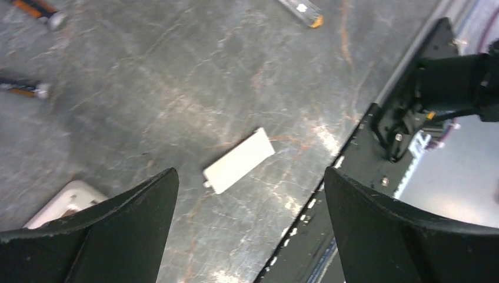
how much do we shift the wrist sideways to center the fingers on the flat white plastic cover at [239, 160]
left by 9 mm
By how much should the gripper move forward to bring its tips level with the flat white plastic cover?
[1] 159 mm
[2] 319 mm
[3] 39 mm
[4] 79 mm
[3] 39 mm
